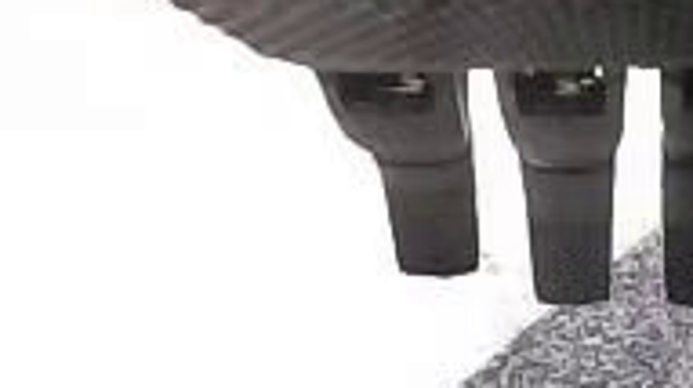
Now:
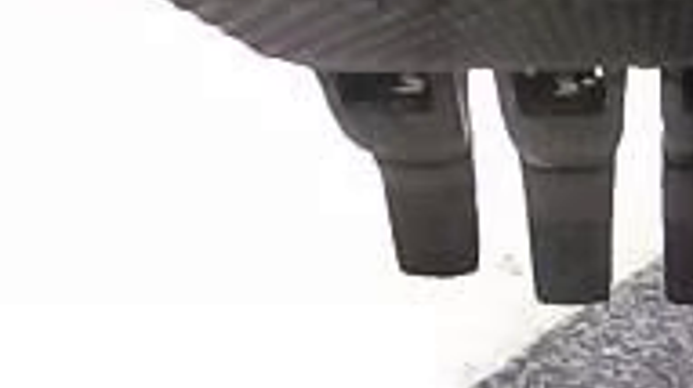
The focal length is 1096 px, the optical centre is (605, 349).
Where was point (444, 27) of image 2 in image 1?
on the gripper
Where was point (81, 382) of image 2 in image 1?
out of view
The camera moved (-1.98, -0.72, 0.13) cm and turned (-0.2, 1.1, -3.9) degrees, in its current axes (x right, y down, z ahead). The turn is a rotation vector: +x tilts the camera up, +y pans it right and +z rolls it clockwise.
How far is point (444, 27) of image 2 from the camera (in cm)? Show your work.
Same point in image 1: it moves with the camera, so can't triangulate
Depth ≈ 8.4 cm
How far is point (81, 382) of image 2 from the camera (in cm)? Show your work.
Same point in image 1: out of view, so can't triangulate
Depth ≈ 52.6 cm
